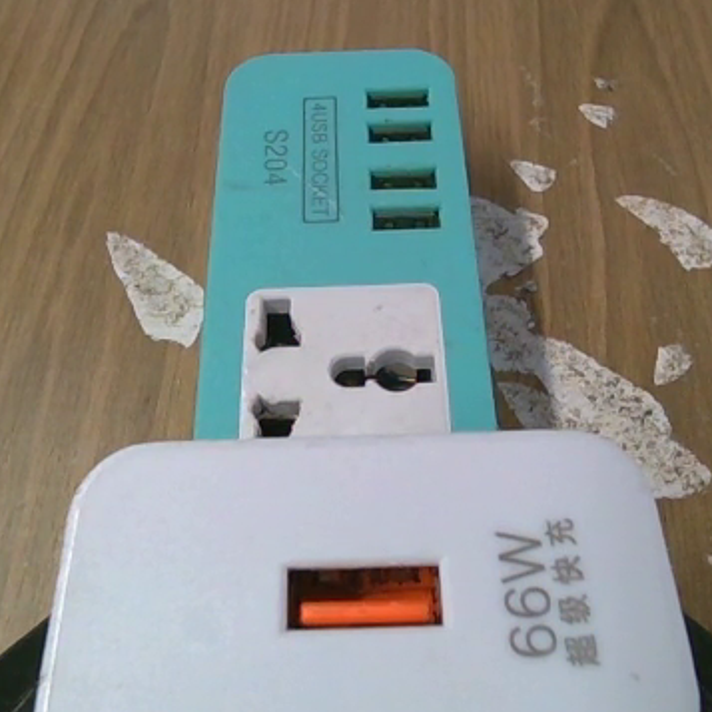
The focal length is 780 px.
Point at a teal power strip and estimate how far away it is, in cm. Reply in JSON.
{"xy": [344, 184], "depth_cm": 15.0}
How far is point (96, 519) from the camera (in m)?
0.066
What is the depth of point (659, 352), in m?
0.164
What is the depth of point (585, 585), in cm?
6.2
